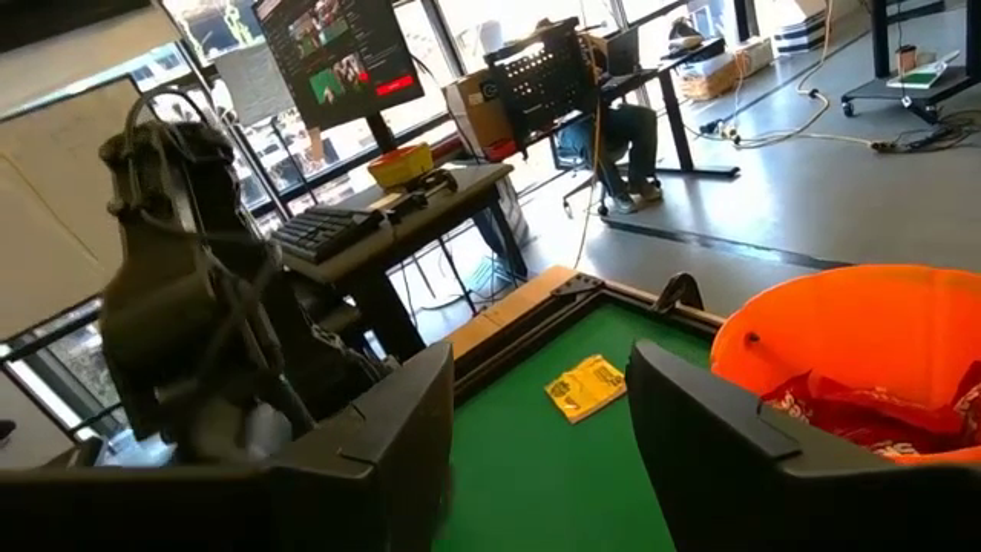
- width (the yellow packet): 3 inches
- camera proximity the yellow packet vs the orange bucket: The orange bucket
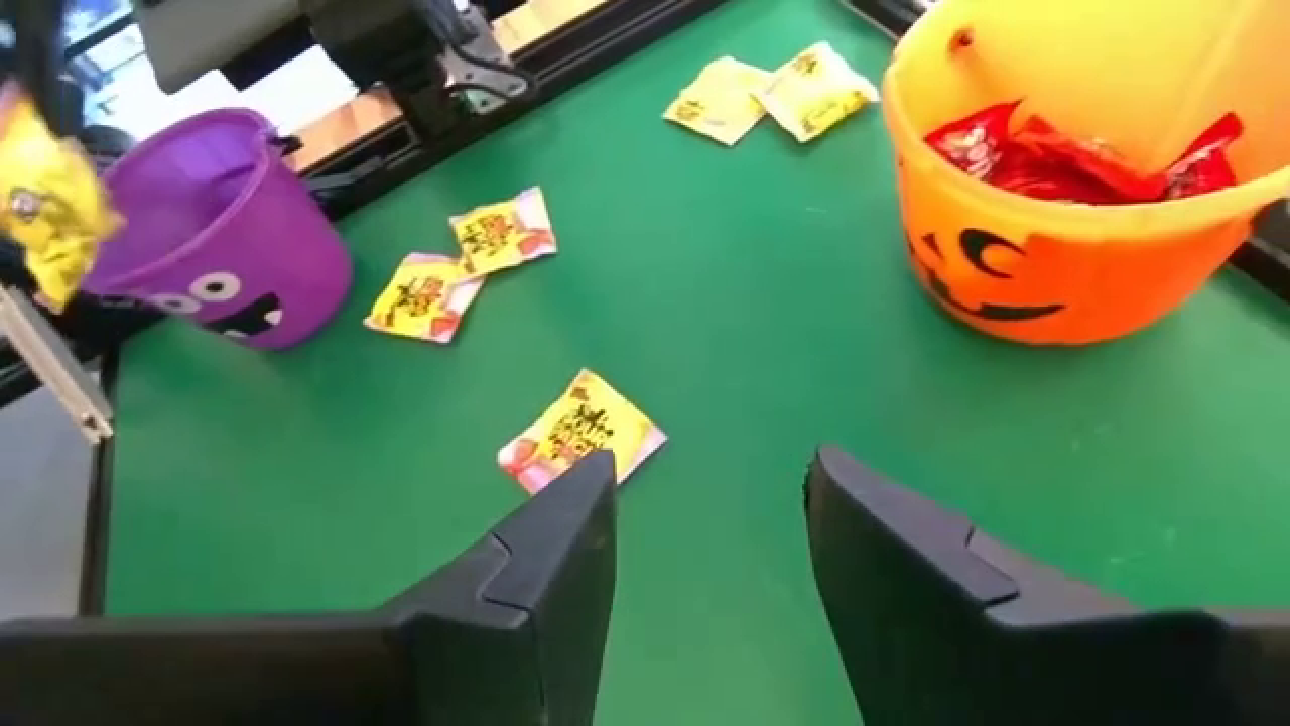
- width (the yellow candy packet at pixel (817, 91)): 3 inches
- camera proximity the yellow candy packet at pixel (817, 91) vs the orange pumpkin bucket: The orange pumpkin bucket
